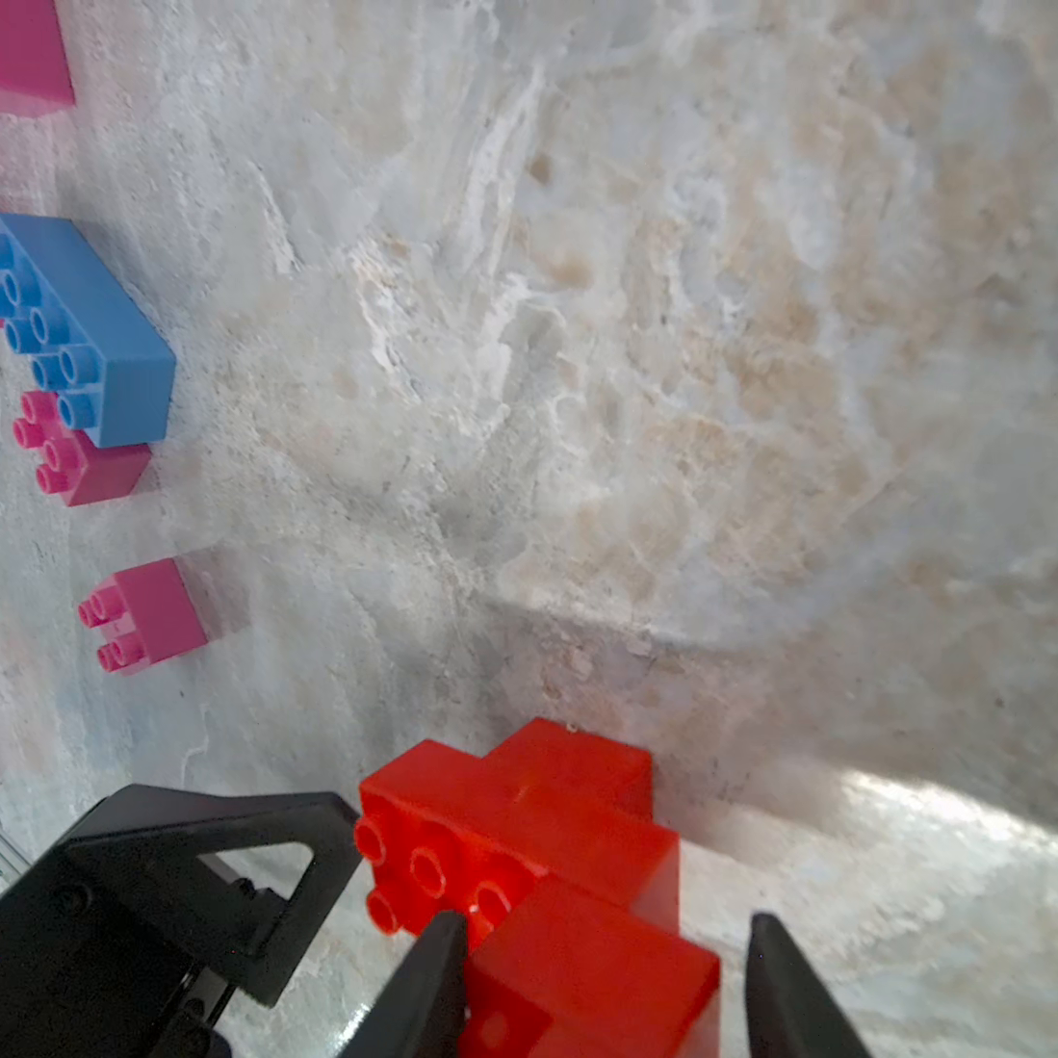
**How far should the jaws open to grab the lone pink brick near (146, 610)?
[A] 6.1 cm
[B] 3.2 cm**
[B] 3.2 cm

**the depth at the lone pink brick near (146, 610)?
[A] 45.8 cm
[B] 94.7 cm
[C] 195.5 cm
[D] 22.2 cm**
[D] 22.2 cm

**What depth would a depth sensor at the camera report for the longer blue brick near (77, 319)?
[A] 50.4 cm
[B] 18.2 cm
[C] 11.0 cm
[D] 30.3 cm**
[B] 18.2 cm

